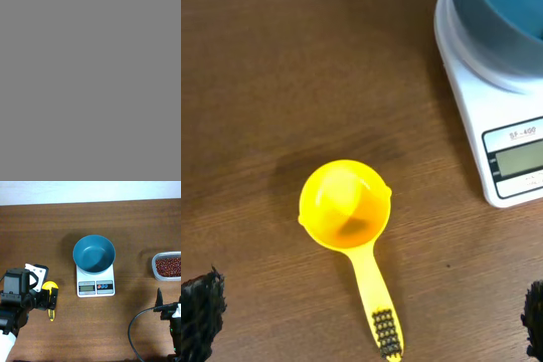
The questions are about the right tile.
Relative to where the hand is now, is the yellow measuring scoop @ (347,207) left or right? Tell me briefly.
I'm going with left.
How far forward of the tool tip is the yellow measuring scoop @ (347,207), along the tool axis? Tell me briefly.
About 15.4 centimetres, forward only.
